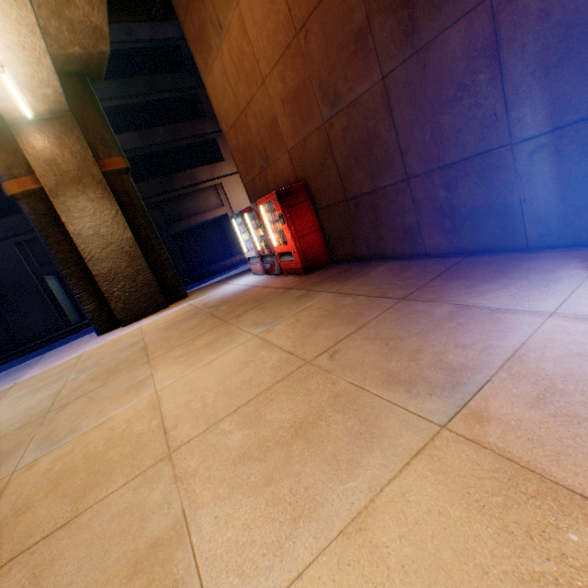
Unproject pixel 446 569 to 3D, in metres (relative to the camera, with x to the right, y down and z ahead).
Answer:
(0.60, 1.09, 1.16)

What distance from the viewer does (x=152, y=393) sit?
375cm

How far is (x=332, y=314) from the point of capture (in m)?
4.09

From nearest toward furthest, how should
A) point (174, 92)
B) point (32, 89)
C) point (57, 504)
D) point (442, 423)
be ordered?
point (442, 423)
point (57, 504)
point (32, 89)
point (174, 92)

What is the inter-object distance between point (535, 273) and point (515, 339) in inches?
53.1

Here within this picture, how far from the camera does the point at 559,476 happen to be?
132 cm

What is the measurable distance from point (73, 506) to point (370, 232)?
5.65 m

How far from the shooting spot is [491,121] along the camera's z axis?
3.50 meters

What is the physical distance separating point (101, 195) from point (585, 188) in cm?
1072

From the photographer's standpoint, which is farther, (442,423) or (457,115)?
(457,115)

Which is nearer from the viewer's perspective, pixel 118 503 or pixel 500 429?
pixel 500 429

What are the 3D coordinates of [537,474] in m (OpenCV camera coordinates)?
(1.12, 0.83, 1.36)

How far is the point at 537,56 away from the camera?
2963mm

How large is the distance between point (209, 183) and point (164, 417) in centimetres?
2097

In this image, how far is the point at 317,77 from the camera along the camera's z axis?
532 cm

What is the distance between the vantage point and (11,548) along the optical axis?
211cm

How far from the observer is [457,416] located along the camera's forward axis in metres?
1.81

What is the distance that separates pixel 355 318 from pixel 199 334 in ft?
10.3

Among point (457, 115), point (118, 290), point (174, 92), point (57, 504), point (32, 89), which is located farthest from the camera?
point (174, 92)

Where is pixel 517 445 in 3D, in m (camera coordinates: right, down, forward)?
(1.15, 0.78, 1.51)

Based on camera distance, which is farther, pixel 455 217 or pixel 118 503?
pixel 455 217

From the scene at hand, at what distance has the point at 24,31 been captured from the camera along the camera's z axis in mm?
5426

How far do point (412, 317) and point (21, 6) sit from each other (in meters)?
8.00
